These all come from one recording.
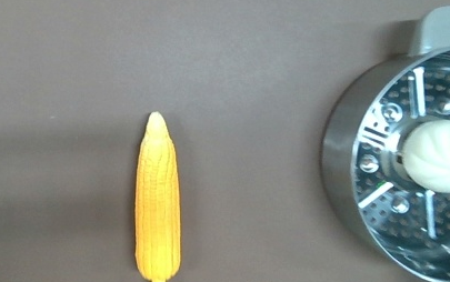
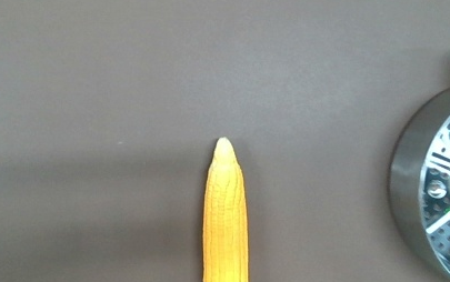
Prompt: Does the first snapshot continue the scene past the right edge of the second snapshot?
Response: yes

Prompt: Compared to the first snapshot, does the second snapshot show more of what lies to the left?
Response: yes

